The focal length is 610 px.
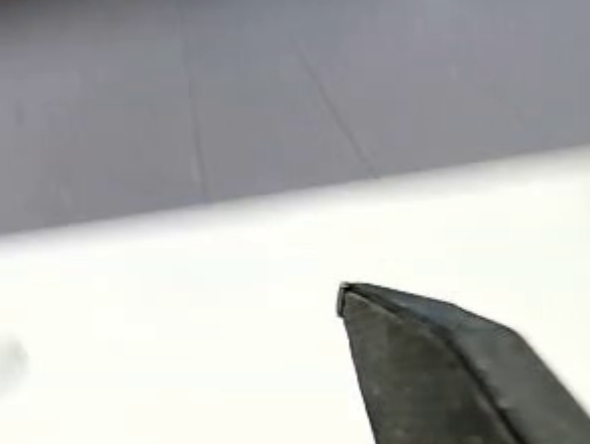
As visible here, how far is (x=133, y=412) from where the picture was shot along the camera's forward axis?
322 millimetres

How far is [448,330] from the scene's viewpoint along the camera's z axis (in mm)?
77

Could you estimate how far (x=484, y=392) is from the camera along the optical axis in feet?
0.22

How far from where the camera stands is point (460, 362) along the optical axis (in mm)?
72

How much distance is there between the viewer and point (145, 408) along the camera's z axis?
1.065 ft

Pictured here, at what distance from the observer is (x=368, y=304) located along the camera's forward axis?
9.5 centimetres

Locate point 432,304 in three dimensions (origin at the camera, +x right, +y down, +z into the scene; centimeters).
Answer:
(1.8, 1.1, 8.9)

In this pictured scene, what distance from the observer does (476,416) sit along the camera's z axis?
68 mm

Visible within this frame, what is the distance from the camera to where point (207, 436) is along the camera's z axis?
12.24 inches

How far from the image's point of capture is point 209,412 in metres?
0.32
